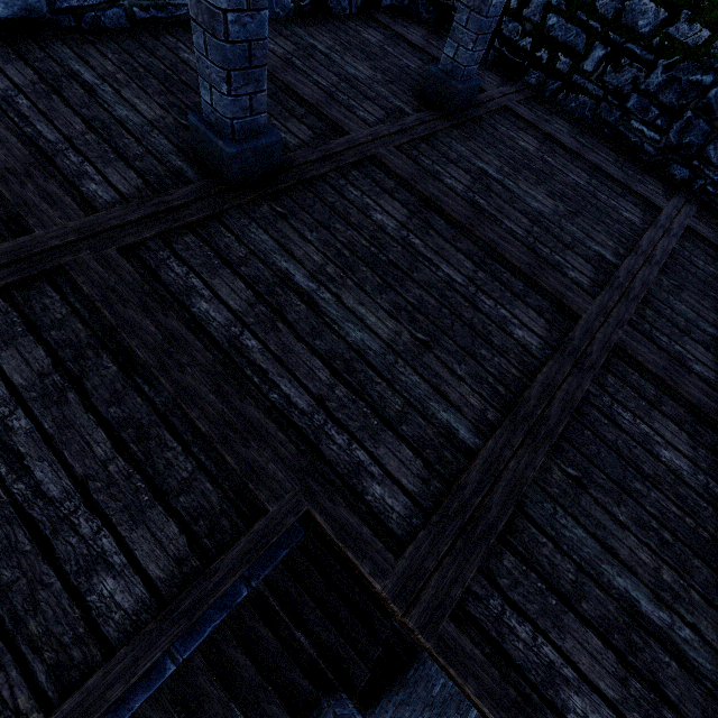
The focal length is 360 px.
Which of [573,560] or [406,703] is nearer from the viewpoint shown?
[573,560]

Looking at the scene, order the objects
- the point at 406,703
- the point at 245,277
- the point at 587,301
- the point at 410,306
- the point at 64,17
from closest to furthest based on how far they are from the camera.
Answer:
1. the point at 245,277
2. the point at 410,306
3. the point at 587,301
4. the point at 64,17
5. the point at 406,703

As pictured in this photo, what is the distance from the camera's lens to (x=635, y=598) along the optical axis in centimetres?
208

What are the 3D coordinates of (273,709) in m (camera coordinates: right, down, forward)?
(-0.97, 3.95, 4.05)

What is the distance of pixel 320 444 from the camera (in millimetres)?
2111

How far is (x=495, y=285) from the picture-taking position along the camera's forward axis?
3217 mm

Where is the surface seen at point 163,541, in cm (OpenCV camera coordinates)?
(-93, 86, 170)

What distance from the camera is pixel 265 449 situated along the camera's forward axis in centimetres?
199

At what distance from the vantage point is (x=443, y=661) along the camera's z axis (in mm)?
1687

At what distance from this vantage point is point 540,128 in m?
5.21

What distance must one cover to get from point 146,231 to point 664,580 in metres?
4.08

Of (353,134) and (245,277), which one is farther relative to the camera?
(353,134)

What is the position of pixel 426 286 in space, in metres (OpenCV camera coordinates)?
(0.57, -0.61, 3.01)

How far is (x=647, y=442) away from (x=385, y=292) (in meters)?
2.28

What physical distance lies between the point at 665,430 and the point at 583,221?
2562 millimetres

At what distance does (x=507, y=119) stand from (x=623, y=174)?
5.88 feet

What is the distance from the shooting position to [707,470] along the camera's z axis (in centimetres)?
270

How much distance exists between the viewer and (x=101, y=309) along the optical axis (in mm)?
2193

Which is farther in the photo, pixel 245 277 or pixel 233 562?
pixel 245 277

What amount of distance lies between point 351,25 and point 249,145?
4552 mm

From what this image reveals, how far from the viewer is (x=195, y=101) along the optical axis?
11.7 feet

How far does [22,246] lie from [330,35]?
5.23m

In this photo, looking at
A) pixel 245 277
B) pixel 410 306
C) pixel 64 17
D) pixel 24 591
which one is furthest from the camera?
pixel 64 17
